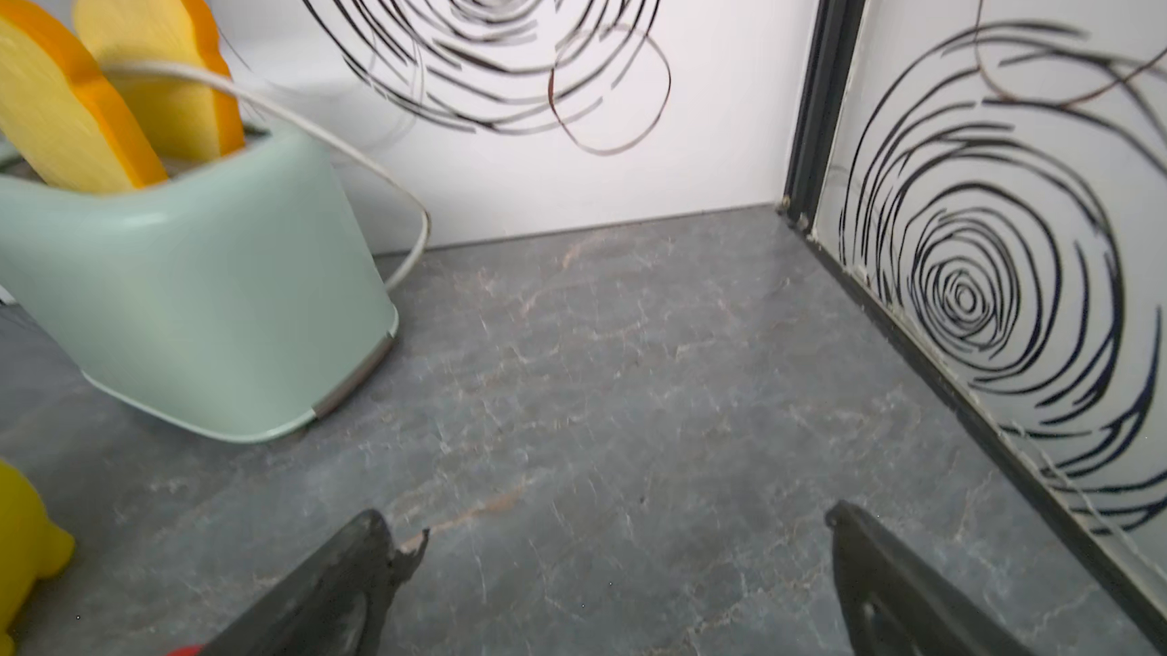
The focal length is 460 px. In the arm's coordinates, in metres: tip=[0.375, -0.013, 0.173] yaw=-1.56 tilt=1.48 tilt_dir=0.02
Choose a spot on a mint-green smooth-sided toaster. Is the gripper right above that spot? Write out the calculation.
Mint-green smooth-sided toaster: pixel (204, 286)
Going straight down, the gripper lands: below the image
Error right in the image ≈ -0.207 m
Error up in the image ≈ 0.135 m
Image right, in the arm's axes = (cos(yaw), sin(yaw)) = (cos(-1.56), sin(-1.56)) = (0.011, -1.000)
Image up, in the arm's axes = (-sin(yaw), cos(yaw)) = (1.000, 0.011)
Move = error right × image right + error up × image up = -0.207 × (0.011, -1.000) + 0.135 × (1.000, 0.011) = (0.133, 0.208) m
New position = tip + move = (0.375, -0.013) + (0.133, 0.208) = (0.508, 0.195) m
Distance to move = √(0.133² + 0.208²) = 0.247 m
Lined up (within 0.02 m)? 0.247 ≥ 0.02, so no
